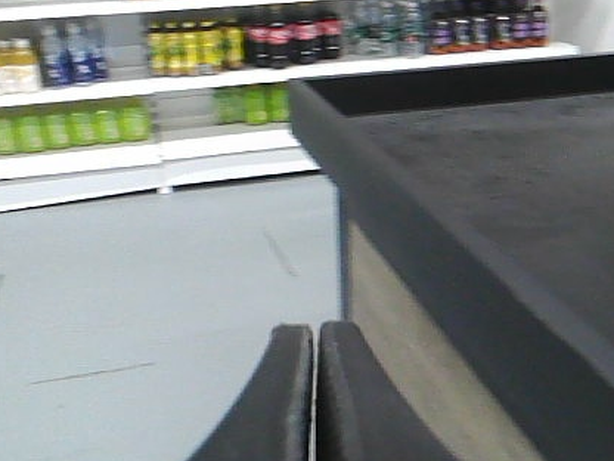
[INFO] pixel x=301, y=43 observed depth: 295 cm.
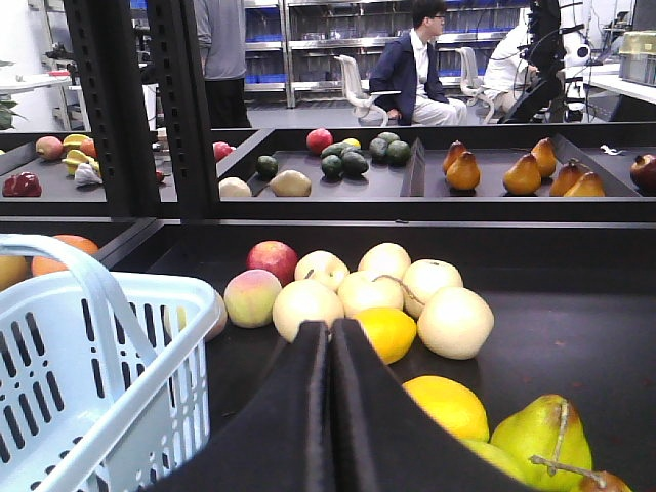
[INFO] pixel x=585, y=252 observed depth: 78 cm.
